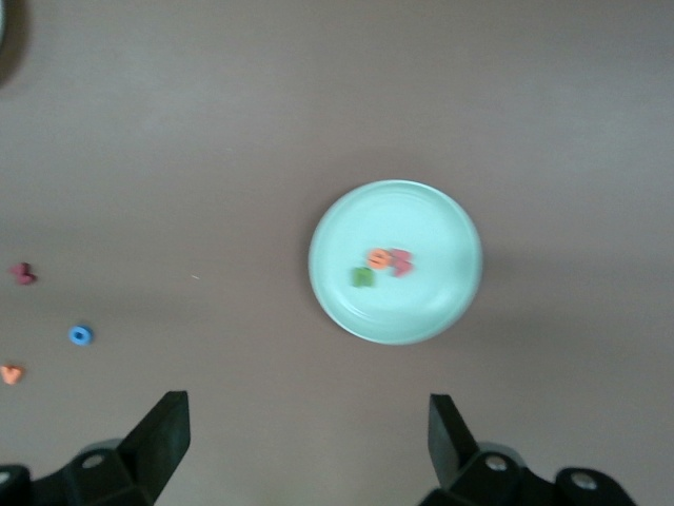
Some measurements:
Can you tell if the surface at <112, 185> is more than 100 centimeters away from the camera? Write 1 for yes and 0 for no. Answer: 0
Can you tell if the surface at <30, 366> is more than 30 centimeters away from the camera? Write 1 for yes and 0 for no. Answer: 1
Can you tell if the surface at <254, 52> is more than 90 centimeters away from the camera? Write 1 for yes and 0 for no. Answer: 0
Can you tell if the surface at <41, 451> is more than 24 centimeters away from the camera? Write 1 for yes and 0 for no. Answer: 1
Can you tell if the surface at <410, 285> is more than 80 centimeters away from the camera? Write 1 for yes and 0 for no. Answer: 0
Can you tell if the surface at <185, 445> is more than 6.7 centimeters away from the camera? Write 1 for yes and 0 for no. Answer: 1
